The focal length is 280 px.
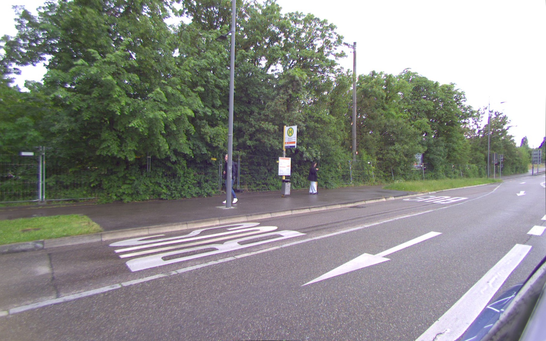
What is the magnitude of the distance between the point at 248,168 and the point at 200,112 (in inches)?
193

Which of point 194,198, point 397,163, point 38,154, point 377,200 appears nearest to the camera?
point 38,154

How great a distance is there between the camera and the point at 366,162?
23.6 m

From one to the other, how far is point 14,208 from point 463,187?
91.0ft

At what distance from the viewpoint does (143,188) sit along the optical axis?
11365mm

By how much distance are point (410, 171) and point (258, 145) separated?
798 inches

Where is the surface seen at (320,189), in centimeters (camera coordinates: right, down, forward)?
(335, 138, 1851)

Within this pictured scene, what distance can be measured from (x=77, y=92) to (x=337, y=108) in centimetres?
1713

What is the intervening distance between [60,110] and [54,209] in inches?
142

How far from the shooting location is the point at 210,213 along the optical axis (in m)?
8.61

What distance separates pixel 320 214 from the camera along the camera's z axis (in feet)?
32.7

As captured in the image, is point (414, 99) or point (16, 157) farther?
point (414, 99)

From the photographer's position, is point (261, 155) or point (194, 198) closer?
point (194, 198)

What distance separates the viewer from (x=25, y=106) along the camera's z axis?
424 inches

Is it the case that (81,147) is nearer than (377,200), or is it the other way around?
(81,147)

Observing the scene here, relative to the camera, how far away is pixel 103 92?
9246 mm

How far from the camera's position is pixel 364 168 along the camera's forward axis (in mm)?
23484

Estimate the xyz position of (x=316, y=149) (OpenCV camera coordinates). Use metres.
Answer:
(2.95, -1.10, 17.78)

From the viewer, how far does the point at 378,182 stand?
78.5 feet

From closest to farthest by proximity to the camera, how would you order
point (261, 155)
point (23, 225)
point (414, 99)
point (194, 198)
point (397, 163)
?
1. point (23, 225)
2. point (194, 198)
3. point (261, 155)
4. point (397, 163)
5. point (414, 99)

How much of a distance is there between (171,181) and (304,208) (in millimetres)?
6206

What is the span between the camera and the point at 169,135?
36.0 ft

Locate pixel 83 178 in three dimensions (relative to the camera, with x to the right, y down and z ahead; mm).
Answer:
(-6920, 407, 10529)
